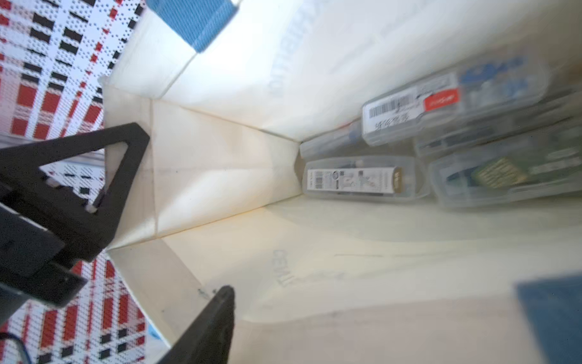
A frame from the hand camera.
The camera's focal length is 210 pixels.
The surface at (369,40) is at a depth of 0.142 m.
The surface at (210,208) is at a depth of 0.222 m.
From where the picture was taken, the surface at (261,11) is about 0.123 m away.
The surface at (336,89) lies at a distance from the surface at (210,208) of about 0.165 m.
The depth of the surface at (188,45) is 0.140 m.
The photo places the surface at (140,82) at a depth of 0.168 m.
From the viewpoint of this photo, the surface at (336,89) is 0.196 m away.
